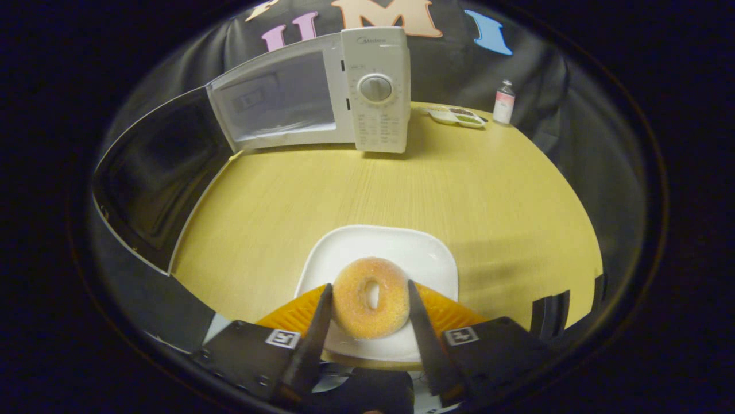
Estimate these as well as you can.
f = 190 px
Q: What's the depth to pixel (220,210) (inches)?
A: 9.8 in.
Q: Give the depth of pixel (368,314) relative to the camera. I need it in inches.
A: 4.6 in.
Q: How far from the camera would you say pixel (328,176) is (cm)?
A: 27.8 cm.
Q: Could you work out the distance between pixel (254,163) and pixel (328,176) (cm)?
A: 20.3 cm.
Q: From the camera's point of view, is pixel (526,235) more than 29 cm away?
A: No.
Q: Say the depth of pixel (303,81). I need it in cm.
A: 23.2 cm.
